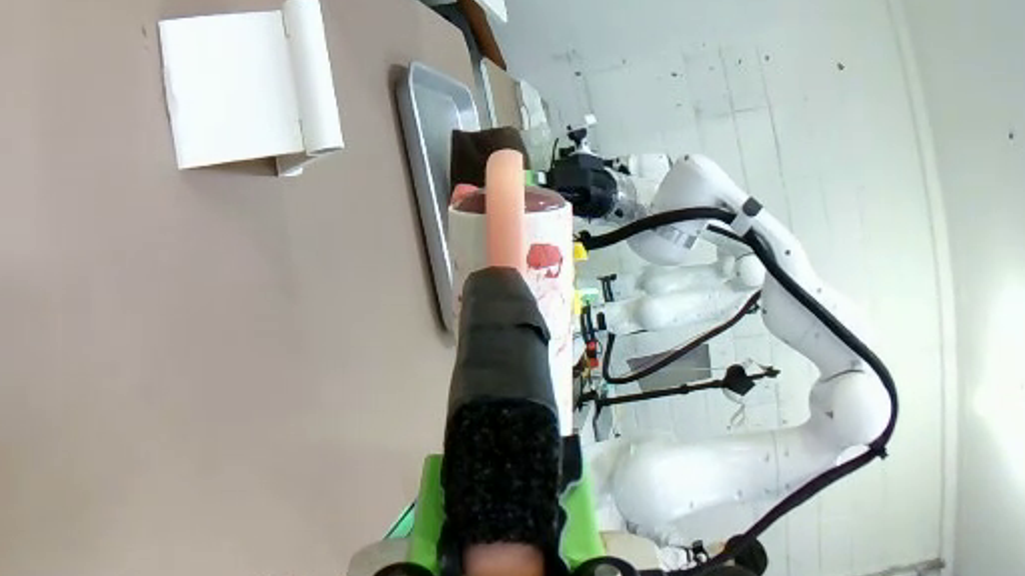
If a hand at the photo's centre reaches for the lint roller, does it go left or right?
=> left
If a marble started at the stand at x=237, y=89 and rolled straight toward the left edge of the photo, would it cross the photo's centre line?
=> no
